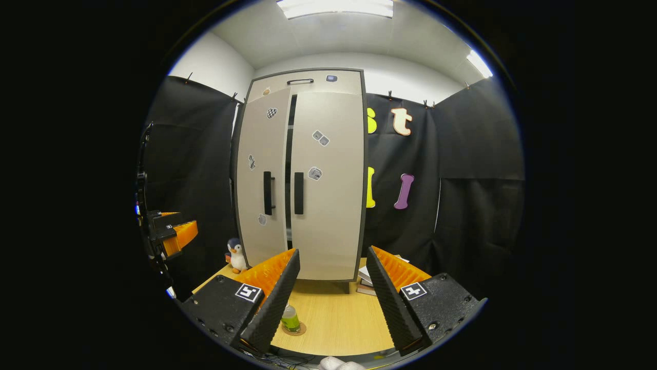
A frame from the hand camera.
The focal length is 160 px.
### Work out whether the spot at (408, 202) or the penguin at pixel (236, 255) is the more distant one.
spot at (408, 202)

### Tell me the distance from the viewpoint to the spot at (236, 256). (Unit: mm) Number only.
616

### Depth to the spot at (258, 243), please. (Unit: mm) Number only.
549

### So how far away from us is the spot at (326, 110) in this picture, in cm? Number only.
44.6

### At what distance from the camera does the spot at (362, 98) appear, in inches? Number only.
17.6

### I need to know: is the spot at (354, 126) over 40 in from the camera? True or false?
False.

